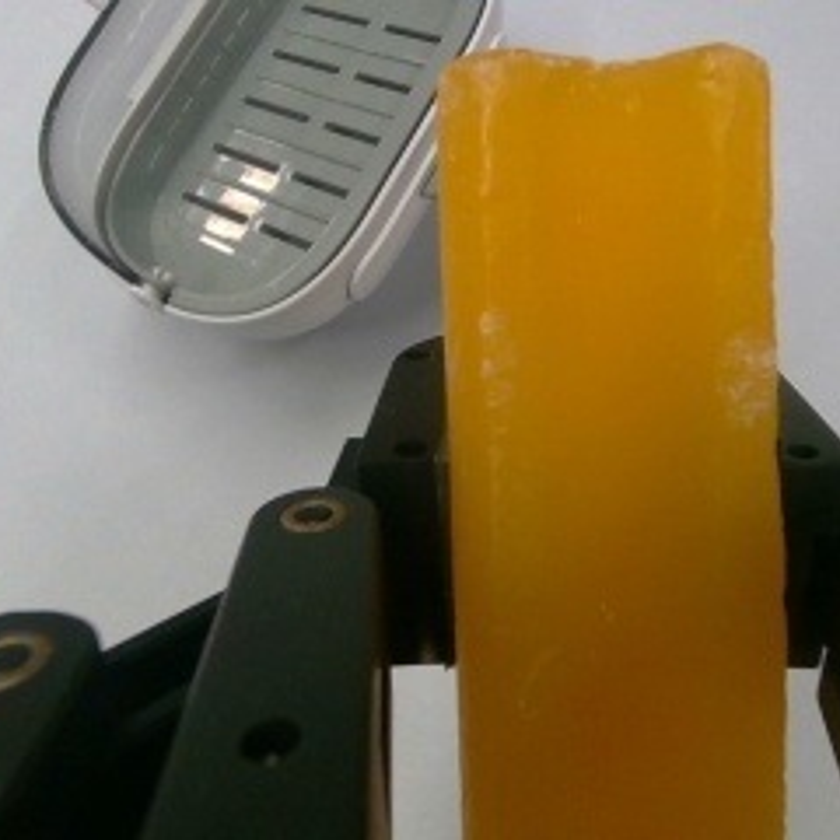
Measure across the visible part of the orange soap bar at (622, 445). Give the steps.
Actual size: about 3.4 cm
Edges: (449, 451), (774, 441)
Size in pixels = sqrt((774 - 449)^2 + (451 - 441)^2) = 325 px
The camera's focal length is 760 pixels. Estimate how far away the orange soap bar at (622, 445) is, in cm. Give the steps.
Depth = focal length * actual size / size in pixels = 760 * 3.4 / 325 = 8.0 cm
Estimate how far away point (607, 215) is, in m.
0.077
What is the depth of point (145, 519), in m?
0.226
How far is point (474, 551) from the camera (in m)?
0.078
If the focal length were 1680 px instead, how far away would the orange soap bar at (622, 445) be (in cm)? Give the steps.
Depth = focal length * actual size / size in pixels = 1680 * 3.4 / 325 = 17.6 cm
